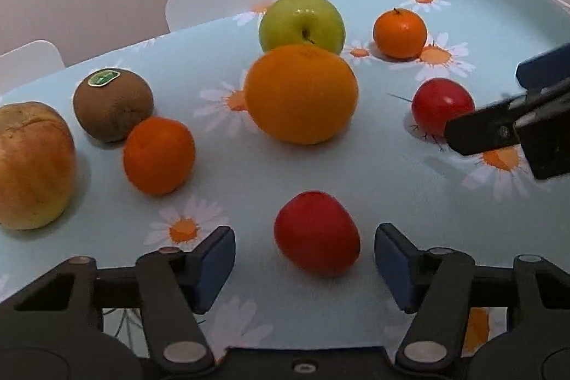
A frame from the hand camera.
[request] Would `dist(the green apple seen at (300, 18)) > dist(the red apple seen at (315, 233))` evaluate to true, with dist measured from the camera?
Options: yes | no
[reply] yes
[request] Were the two exactly the same model, which would appear tinier in this gripper's view, the red apple seen at (315, 233) or the green apple seen at (300, 18)?
Options: the green apple | the red apple
[reply] the green apple
